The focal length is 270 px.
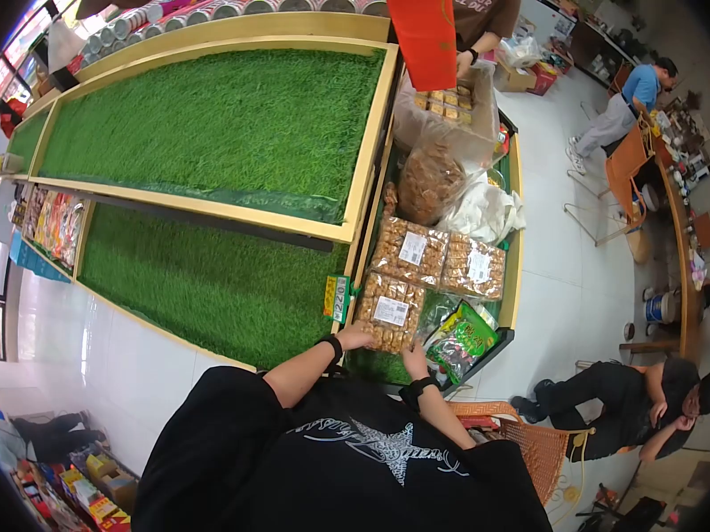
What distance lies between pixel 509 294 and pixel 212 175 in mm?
880

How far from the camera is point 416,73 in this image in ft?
1.088

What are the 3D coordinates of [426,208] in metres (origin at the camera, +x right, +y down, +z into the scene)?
(0.201, -0.160, 0.736)

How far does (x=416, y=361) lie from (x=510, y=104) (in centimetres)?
250.0

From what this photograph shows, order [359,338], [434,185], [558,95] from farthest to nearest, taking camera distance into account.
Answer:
1. [558,95]
2. [434,185]
3. [359,338]

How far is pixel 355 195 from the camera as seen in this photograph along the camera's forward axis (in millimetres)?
324

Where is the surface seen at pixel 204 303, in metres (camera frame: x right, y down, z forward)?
(-0.465, 0.118, 0.743)

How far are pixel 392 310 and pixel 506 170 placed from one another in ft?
2.486

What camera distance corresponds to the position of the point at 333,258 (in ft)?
2.457

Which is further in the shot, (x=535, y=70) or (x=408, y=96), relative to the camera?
(x=535, y=70)

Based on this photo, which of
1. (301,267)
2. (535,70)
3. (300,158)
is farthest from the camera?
(535,70)

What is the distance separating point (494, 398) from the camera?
130.3 cm

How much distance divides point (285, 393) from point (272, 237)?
0.227m

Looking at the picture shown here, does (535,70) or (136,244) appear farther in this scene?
(535,70)

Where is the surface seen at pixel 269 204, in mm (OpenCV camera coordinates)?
(-122, -87, 369)

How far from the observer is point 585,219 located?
1565 millimetres

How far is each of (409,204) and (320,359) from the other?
0.538 metres

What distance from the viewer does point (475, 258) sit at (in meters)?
0.744

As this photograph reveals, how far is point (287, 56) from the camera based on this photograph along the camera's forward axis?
35.8cm

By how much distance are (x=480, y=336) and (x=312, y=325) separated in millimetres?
488

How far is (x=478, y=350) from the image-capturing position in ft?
2.336

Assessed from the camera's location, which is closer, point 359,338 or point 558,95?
point 359,338

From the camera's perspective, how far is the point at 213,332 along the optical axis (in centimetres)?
73.3
